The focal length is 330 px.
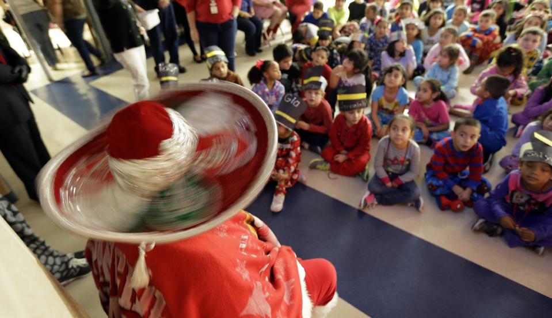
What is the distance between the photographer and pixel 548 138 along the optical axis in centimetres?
197

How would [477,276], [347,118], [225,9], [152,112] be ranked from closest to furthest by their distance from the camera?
1. [152,112]
2. [477,276]
3. [347,118]
4. [225,9]

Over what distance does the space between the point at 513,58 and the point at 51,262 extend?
3962mm

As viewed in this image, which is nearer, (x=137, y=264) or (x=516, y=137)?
(x=137, y=264)

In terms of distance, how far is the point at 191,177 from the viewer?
31.2 inches

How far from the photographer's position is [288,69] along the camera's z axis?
11.7 feet

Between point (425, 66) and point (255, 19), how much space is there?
8.47 feet

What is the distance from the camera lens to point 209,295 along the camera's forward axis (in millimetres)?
785

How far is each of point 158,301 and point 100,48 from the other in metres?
4.91

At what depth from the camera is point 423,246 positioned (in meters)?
2.13

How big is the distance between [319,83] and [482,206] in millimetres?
1530

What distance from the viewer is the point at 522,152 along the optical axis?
2018mm

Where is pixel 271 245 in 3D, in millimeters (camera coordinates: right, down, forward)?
(-15, 313, 1189)

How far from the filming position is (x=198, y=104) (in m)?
1.00

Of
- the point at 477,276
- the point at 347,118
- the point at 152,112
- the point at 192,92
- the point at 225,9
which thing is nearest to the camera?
the point at 152,112

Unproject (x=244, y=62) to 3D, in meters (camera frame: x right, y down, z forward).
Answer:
(-0.46, -1.42, 4.83)

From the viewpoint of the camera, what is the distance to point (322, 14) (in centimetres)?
483

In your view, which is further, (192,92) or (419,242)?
(419,242)

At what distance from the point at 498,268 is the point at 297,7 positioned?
4572 mm

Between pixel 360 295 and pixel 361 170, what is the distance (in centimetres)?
109

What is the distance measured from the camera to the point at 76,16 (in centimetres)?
400

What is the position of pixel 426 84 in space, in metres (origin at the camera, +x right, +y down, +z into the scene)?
(1.31, -0.64, 2.86)

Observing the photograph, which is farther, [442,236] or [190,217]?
[442,236]
